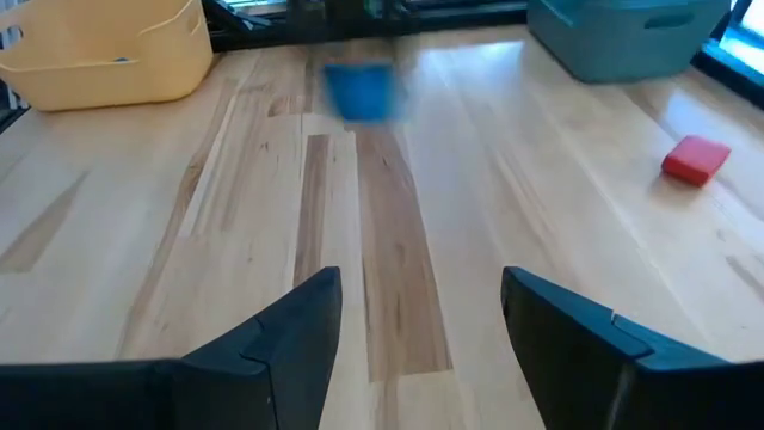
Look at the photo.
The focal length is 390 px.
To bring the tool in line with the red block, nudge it right.
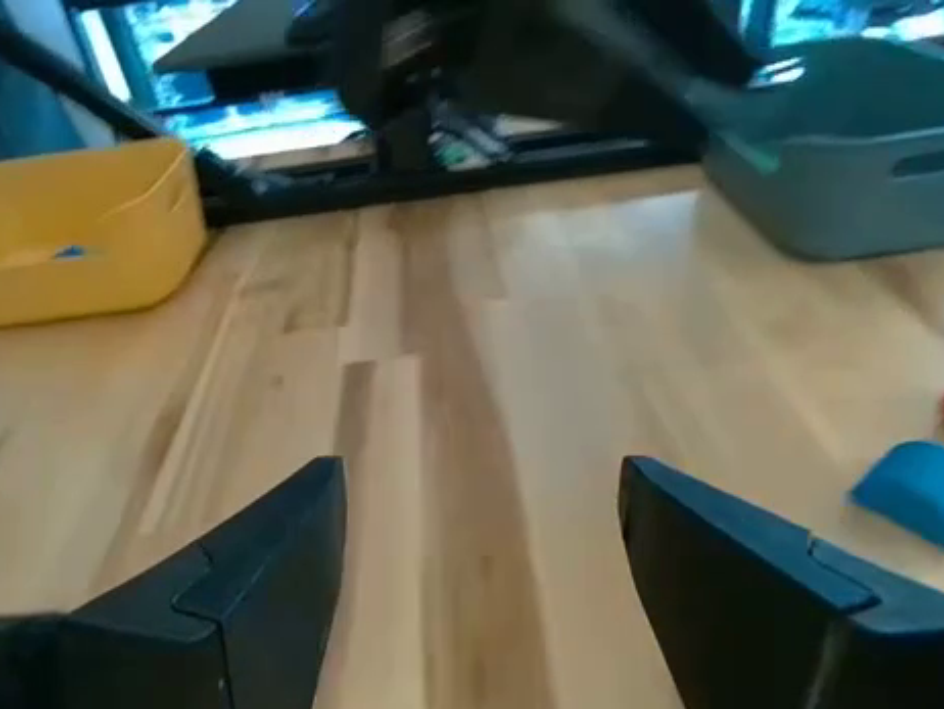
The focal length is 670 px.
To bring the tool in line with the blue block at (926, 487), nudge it right.
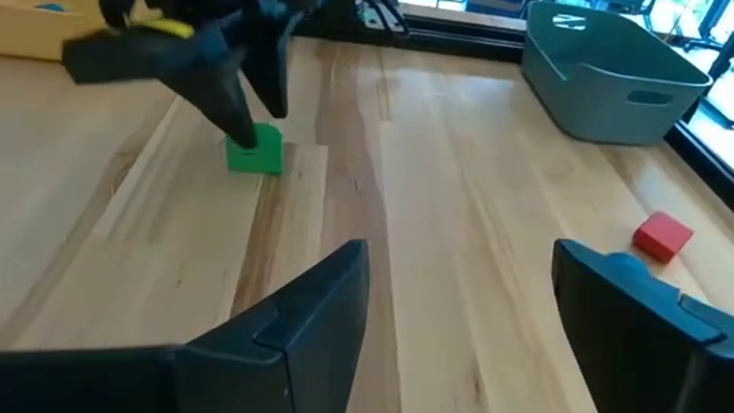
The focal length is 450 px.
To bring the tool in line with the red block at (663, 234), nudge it right.
